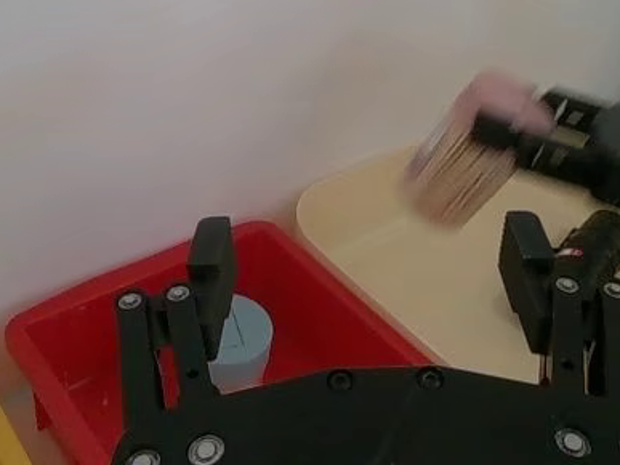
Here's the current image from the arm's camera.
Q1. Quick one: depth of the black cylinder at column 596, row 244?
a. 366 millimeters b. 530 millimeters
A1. b

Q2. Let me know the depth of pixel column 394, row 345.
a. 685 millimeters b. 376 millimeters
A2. b

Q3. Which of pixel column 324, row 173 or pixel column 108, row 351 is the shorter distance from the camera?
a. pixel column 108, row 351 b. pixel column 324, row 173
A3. a

